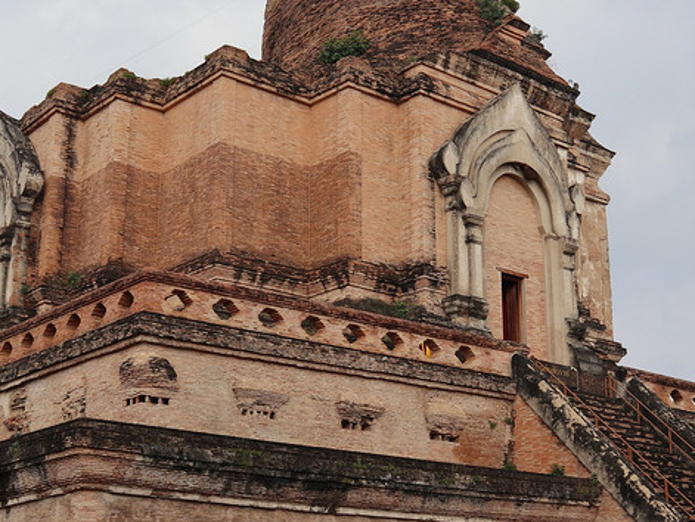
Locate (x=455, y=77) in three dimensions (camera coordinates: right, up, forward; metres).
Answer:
(2.04, 3.49, 23.00)

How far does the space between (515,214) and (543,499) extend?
7612 mm

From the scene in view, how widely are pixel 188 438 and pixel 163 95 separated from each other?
10661 millimetres

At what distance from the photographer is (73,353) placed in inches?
607

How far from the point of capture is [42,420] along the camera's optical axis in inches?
633

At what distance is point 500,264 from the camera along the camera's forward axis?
22.1 metres

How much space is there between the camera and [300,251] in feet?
69.4

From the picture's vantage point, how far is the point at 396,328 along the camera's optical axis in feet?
56.9

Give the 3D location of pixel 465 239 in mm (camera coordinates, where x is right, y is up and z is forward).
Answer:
(2067, 374, 21172)

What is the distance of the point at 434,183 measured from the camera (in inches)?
849

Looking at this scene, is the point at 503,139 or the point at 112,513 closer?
the point at 112,513

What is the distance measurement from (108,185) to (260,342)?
24.0 ft

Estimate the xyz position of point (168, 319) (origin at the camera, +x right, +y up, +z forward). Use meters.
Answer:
(-2.17, -0.71, 14.53)

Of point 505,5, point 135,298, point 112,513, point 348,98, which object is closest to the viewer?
point 112,513

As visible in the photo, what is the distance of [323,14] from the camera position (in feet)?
86.5

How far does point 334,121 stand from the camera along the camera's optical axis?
21.5 metres

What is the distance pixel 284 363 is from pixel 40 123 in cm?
980

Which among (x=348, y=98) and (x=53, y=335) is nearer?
(x=53, y=335)

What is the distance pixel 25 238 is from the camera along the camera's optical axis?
21.9 m

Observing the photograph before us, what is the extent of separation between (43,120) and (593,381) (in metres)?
11.3

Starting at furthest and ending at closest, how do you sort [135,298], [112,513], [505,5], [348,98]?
[505,5] > [348,98] > [135,298] > [112,513]

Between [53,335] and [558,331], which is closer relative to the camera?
[53,335]

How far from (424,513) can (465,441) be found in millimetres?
2942
